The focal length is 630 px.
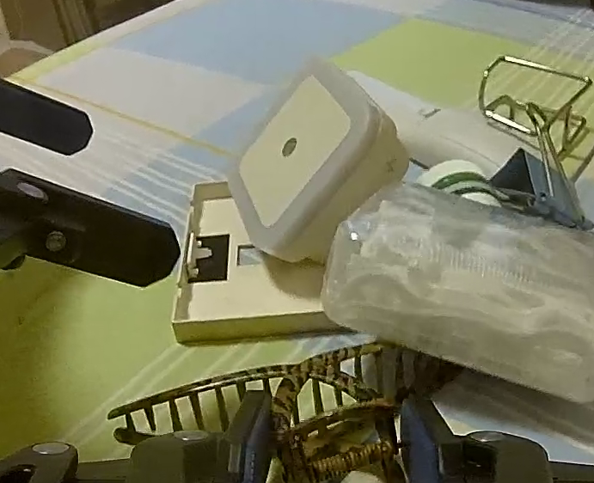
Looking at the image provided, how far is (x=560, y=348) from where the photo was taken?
15.5 centimetres

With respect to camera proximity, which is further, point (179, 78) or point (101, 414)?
point (179, 78)

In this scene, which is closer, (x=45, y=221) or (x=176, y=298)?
(x=45, y=221)

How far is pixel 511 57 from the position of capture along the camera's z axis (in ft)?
1.238

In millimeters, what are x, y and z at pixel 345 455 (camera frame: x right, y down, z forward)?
(10, 48, 138)

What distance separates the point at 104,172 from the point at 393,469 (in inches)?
8.75

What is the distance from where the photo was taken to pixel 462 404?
7.00 inches

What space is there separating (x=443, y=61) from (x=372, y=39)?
0.201ft

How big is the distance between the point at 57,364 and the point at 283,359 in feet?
0.258

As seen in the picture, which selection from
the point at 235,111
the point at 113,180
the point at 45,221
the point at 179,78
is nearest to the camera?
the point at 45,221

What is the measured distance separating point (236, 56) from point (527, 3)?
24.0 cm

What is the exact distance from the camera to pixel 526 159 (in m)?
0.222

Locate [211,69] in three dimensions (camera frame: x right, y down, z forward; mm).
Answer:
(-55, -109, 397)

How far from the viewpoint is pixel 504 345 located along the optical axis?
0.532 feet

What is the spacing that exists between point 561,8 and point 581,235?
0.353m

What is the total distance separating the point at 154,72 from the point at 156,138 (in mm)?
95

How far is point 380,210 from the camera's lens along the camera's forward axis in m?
0.187

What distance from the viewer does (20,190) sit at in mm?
132

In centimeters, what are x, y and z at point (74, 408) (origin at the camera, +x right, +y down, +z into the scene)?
(-7.1, 5.3, 19.2)

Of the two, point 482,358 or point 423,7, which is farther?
point 423,7

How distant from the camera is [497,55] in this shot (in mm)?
384

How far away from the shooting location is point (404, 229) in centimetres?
18.0

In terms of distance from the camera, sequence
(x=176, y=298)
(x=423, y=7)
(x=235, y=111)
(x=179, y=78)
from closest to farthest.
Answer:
(x=176, y=298), (x=235, y=111), (x=179, y=78), (x=423, y=7)
